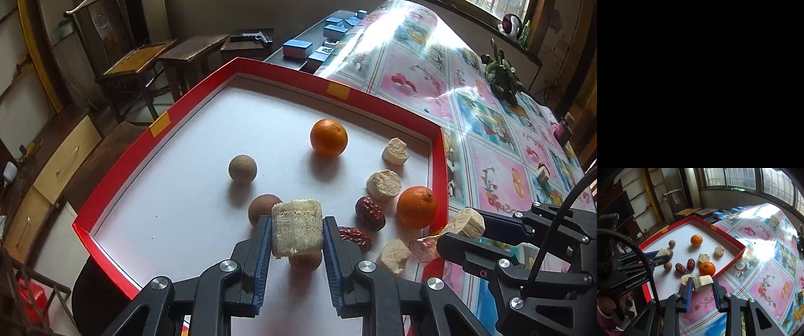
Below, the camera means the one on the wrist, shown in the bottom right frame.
I want to know how far the surface at column 708, row 205 is from the camera. [cm] -> Approximately 151.8 cm.
Is the distance from the camera to the surface at column 718, row 208 greater than the distance to the surface at column 758, row 206? (Y/N) -> Y.
Taking depth into account, what's the distance between the surface at column 708, row 205 and the surface at column 641, row 290, in cm? -> Approximately 192.5 cm.
Check whether the surface at column 641, row 290 lies at a greater depth than the surface at column 688, row 192. (Y/N) -> N.
Give the depth of the surface at column 742, row 258 relative to the camera. [cm] -> Approximately 19.4 cm.
Give me the range from the camera to the surface at column 742, row 235. [cm] -> Approximately 24.3 cm.
Distance from the surface at column 742, row 235 to the surface at column 688, row 192, in cm? -> Approximately 169.4 cm.
